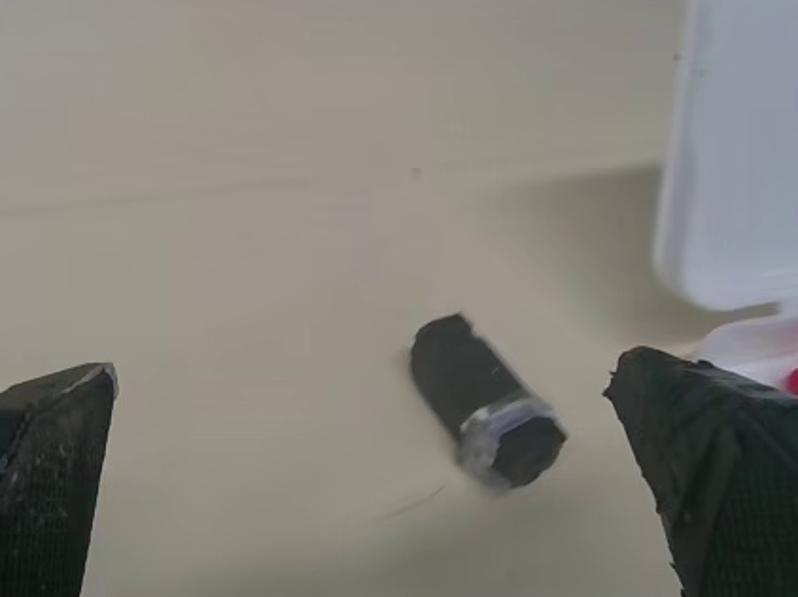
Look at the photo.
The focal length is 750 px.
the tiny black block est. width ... 0.8 in.
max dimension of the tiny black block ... 1.6 in.
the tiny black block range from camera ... 6.4 in.
